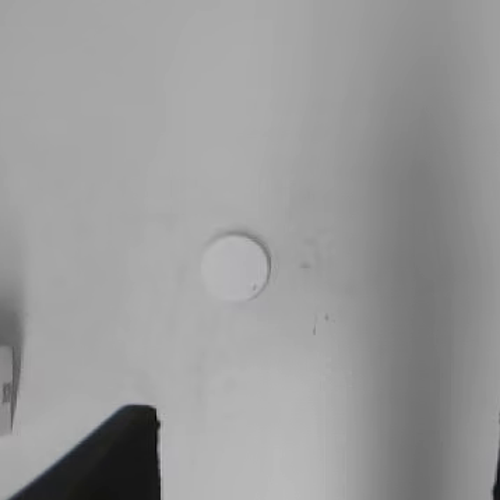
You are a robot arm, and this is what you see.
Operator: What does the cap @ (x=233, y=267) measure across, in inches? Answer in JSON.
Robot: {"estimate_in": 1.6}
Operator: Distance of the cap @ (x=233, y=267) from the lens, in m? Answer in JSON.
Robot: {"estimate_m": 0.389}
